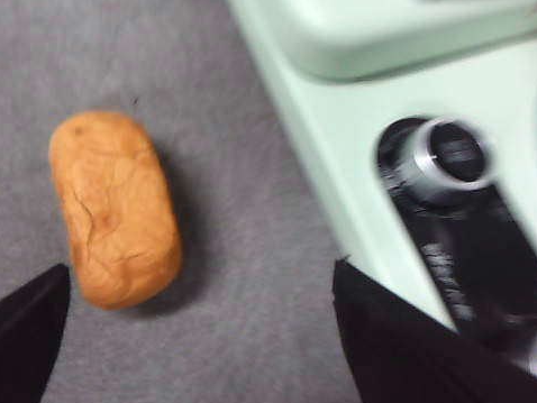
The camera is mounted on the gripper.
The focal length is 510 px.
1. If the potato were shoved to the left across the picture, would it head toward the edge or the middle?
the edge
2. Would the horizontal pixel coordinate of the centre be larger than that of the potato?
yes
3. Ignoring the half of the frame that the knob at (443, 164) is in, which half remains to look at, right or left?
left
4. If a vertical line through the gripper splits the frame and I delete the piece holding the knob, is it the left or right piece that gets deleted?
right
